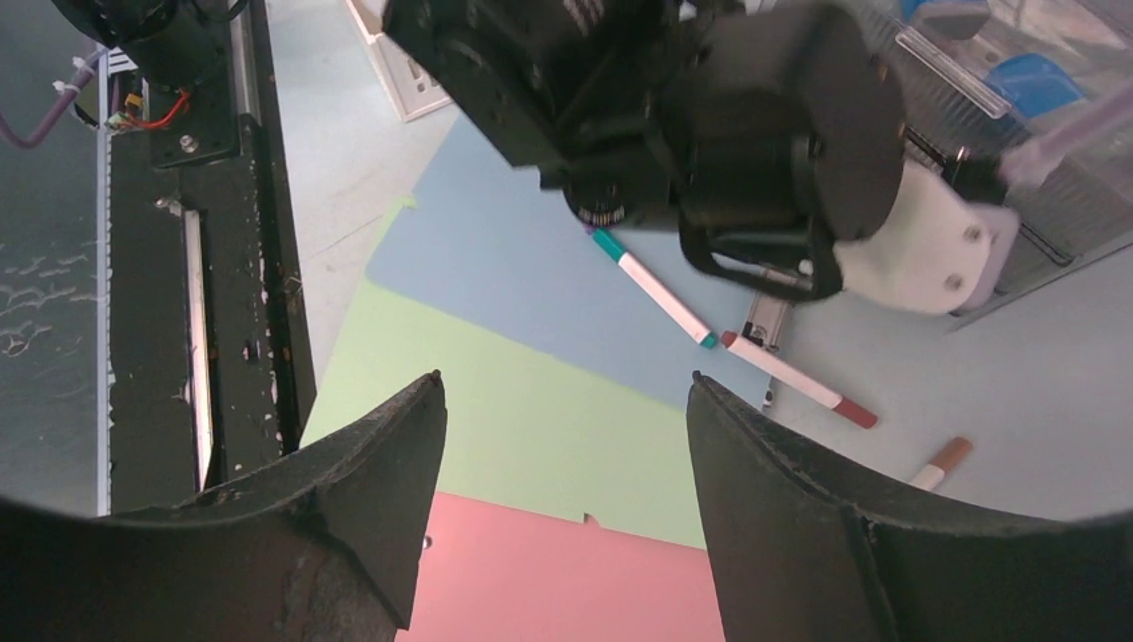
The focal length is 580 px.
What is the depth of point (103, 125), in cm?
49.1
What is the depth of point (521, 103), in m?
0.188
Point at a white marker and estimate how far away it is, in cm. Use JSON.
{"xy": [780, 371], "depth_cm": 39.4}
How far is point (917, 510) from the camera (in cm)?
6.8
